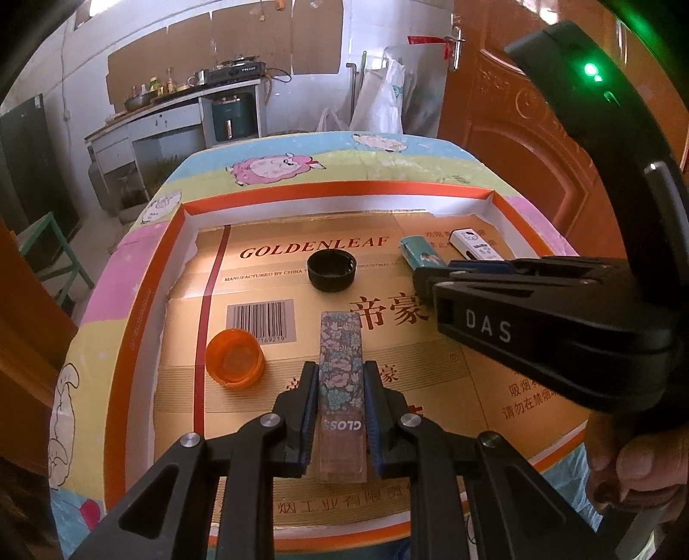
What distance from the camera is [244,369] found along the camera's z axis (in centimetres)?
12.4

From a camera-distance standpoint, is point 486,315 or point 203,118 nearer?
point 486,315

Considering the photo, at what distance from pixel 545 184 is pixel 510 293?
0.654 meters

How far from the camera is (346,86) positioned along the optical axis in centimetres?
142.8

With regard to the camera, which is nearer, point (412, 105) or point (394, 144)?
point (394, 144)

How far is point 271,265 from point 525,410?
0.190 meters

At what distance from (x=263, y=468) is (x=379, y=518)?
0.070 m

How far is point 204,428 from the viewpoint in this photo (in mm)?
108

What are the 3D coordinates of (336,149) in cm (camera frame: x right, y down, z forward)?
(-0.9, -22.7, 35.1)

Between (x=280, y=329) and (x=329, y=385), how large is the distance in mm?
50

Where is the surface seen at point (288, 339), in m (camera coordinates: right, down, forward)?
(-0.029, 0.021, 0.141)

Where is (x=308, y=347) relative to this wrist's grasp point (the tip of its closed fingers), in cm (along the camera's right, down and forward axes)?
(-1.7, -1.0, 0.8)

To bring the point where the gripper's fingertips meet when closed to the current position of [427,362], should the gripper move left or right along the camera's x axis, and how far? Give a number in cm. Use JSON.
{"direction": "right", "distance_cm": 4.7}

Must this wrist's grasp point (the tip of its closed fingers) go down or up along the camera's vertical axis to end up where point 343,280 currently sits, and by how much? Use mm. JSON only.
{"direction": "up", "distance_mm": 47}

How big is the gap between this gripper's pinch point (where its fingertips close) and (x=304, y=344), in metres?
0.024

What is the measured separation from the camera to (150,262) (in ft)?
0.457

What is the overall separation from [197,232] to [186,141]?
177.9 cm

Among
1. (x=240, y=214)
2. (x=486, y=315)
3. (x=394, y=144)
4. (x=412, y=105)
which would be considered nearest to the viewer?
(x=486, y=315)

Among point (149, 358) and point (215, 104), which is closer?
point (149, 358)

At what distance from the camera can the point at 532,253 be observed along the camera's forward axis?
186 mm

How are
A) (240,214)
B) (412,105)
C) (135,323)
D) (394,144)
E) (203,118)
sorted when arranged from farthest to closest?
1. (412,105)
2. (203,118)
3. (394,144)
4. (240,214)
5. (135,323)

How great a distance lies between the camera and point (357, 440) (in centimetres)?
9.6

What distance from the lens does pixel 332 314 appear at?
0.130 metres

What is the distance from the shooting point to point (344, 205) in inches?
8.62

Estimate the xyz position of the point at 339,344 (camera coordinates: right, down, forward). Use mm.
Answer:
(-1, 20, 120)

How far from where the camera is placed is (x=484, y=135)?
60.6 cm

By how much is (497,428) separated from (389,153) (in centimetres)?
38.0
